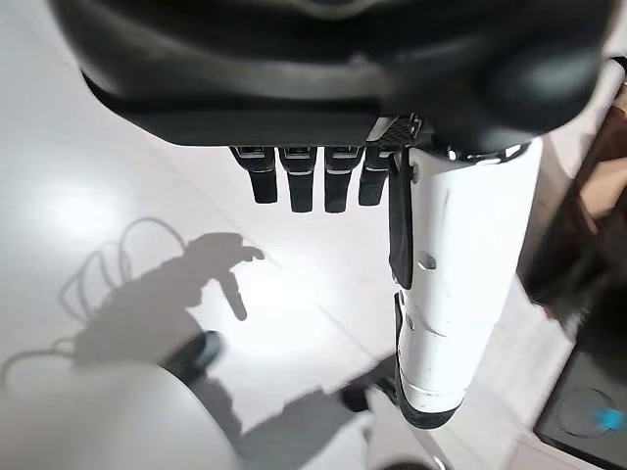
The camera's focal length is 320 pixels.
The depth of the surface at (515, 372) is 0.711 m.
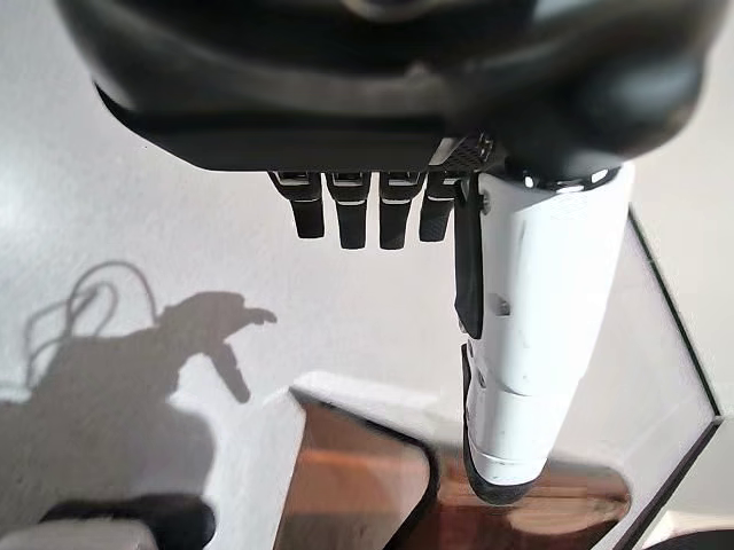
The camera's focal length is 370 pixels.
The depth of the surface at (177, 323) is 0.512 m.
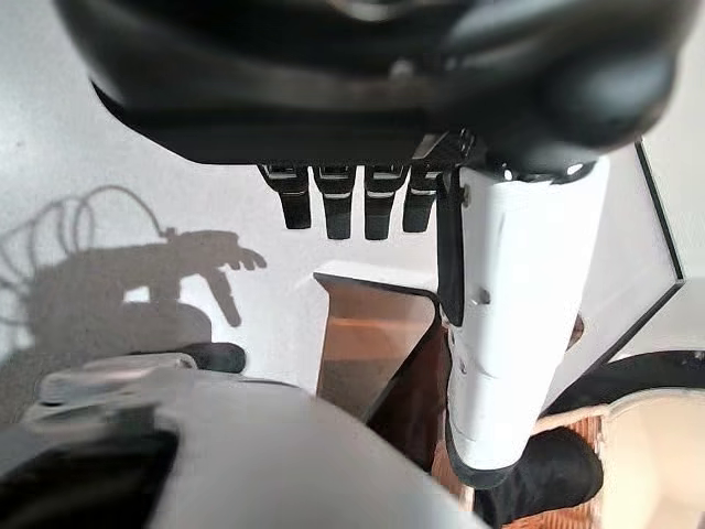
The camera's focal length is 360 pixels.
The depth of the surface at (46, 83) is 0.490 m.
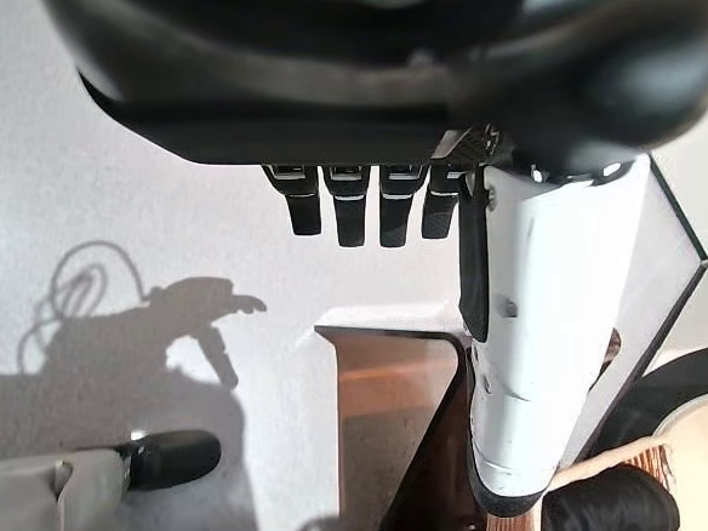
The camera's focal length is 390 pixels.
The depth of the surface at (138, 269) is 0.559 m.
